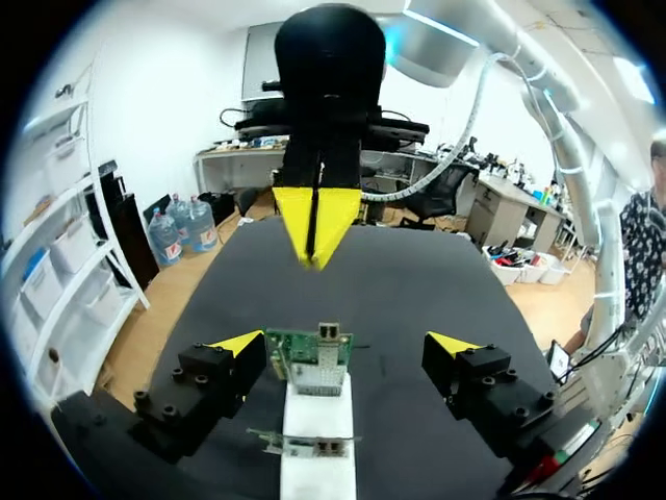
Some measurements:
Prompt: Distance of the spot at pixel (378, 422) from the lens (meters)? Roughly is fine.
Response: Depth: 0.21 m.

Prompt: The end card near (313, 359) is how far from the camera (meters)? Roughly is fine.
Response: I'd say 0.17 m.

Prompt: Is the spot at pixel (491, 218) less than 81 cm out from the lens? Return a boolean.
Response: false

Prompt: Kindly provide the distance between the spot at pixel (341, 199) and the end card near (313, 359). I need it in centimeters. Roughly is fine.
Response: They're about 13 cm apart.

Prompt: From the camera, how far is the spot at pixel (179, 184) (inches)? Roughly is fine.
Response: Close to 73 in.

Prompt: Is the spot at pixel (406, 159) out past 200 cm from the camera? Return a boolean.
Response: true

